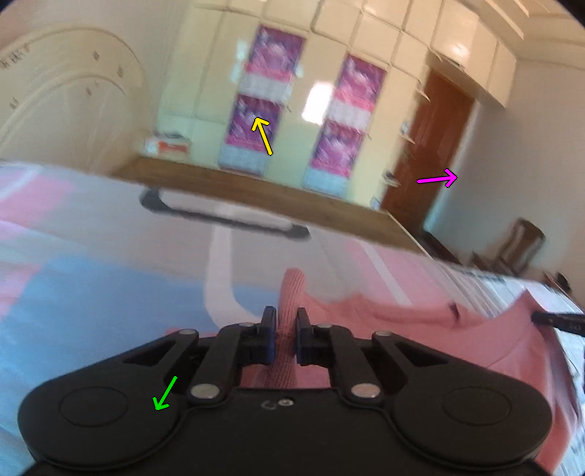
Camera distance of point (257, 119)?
1.99 m
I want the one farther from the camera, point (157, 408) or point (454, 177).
point (454, 177)
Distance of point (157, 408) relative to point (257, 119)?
2.21 m
